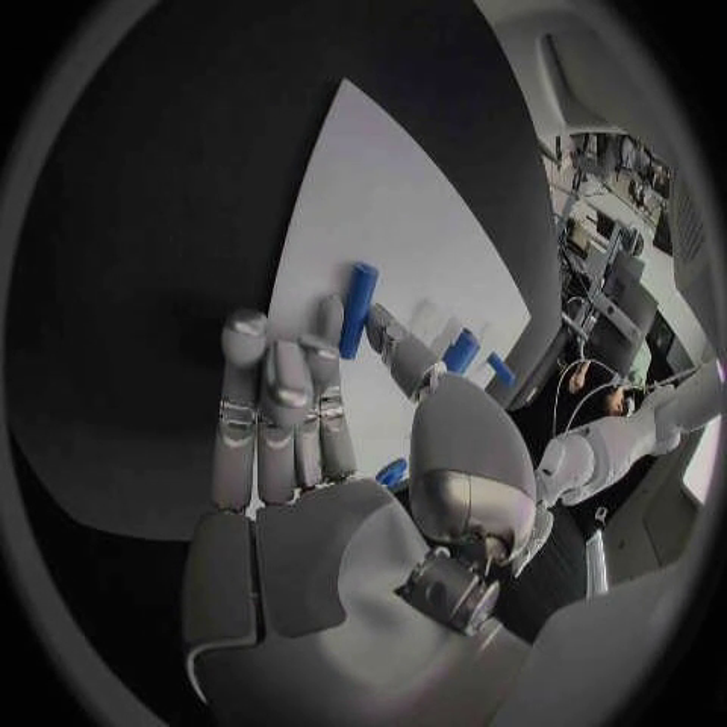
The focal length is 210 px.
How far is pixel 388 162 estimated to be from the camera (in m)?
0.090

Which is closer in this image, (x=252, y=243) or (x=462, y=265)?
(x=252, y=243)

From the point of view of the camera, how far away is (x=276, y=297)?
4.27 inches

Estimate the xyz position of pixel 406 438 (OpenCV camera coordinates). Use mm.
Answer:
(71, 88, 287)

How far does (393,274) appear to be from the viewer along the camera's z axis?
132 millimetres

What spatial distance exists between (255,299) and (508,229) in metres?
0.223

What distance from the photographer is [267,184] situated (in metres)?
0.079

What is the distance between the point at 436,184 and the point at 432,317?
88 millimetres

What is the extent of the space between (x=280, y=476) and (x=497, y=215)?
0.221 m

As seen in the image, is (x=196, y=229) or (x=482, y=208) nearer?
(x=196, y=229)

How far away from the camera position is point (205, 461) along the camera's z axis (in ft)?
0.518

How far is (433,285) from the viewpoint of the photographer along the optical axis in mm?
151

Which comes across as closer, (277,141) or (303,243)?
(277,141)

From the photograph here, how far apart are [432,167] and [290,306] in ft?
0.363

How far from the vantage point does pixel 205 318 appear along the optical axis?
0.099 m

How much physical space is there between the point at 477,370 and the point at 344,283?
9.50 inches

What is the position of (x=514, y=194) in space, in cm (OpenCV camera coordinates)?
(14.2, -12.3, 13.0)

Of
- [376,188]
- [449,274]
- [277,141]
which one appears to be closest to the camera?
[277,141]

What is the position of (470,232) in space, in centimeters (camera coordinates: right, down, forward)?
(8.9, -8.3, 13.5)

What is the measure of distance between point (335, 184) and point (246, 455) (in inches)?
4.41

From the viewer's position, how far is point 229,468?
0.243 ft

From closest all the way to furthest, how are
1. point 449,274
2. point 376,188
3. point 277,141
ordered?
point 277,141 < point 376,188 < point 449,274

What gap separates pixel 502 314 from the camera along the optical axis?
0.730ft
